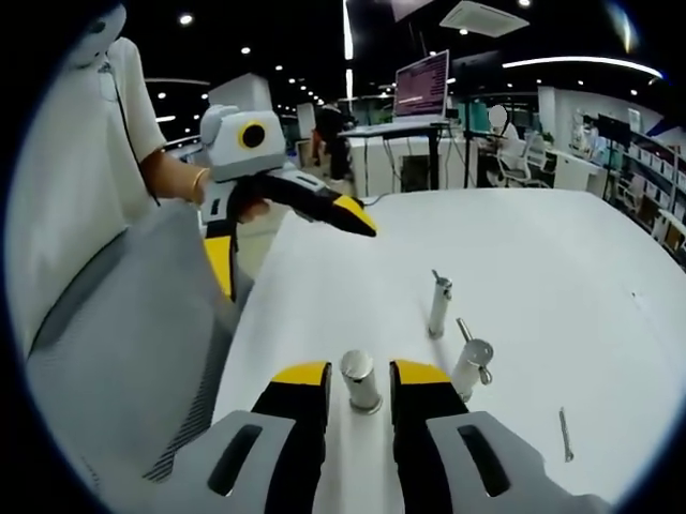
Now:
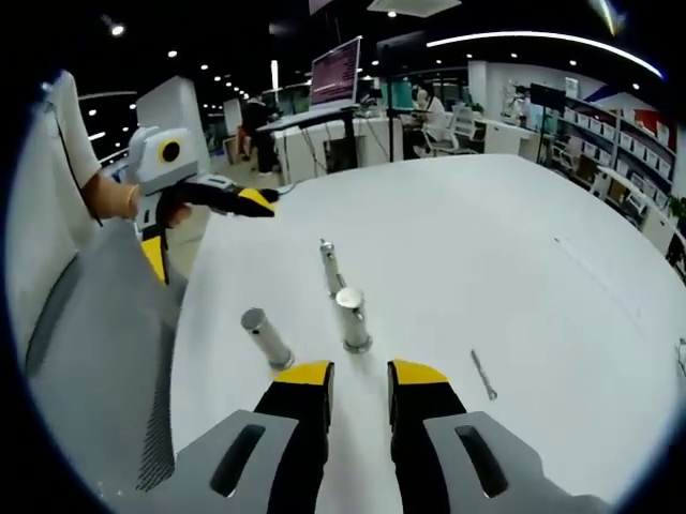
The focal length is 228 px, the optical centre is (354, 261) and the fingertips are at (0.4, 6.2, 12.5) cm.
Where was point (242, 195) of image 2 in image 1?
[338, 203]
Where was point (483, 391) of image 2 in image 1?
[561, 452]
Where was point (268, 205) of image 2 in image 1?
[367, 220]
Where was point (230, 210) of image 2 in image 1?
[320, 218]
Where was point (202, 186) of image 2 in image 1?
[288, 184]
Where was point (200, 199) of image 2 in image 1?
[284, 198]
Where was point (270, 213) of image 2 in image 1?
[371, 232]
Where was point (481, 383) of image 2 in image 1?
[562, 443]
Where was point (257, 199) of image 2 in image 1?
[356, 212]
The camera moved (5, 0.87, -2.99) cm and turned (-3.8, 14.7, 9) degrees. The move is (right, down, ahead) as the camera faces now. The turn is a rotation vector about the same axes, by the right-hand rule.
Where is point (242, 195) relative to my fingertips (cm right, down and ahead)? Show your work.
In image 1: (338, 203)
Lens distortion: too large to triangulate
Depth ~ 21.5 cm
Right of the camera ~ -11.9 cm
Down from the camera ~ -7.1 cm
Offset = (right, down, depth) - fingertips = (-11.9, -7.1, 21.5) - (0.4, 6.2, 12.5) = (-12.3, -13.3, 9.0) cm
Would closing now pinch that exact spot? no
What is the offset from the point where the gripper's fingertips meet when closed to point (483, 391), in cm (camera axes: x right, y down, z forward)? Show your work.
In image 1: (561, 452)
Lens distortion: too large to triangulate
Depth ~ 14.3 cm
Right of the camera ~ 10.7 cm
Down from the camera ~ 10.8 cm
Offset = (right, down, depth) - fingertips = (10.7, 10.8, 14.3) - (0.4, 6.2, 12.5) = (10.3, 4.6, 1.8) cm
Would closing now pinch that exact spot? no
